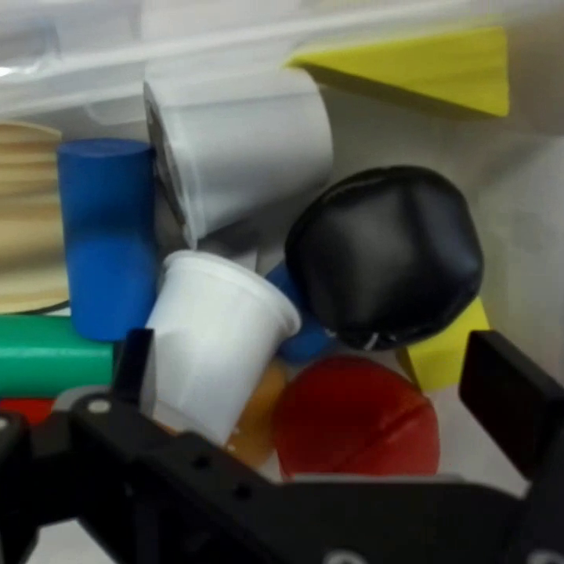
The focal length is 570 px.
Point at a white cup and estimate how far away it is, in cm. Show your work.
Location: (215, 345)
Endpoints: (150, 313), (261, 379)
Size in the image = √((261 - 150)² + (379 - 313)²) = 129 px
Real size ≈ 3.9 cm
Distance from the camera = focal length · real size / size in the image = 570 · 3.9 / 129 = 17.2 cm
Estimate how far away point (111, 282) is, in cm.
17.7
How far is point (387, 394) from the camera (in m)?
0.191
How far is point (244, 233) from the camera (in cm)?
19.4
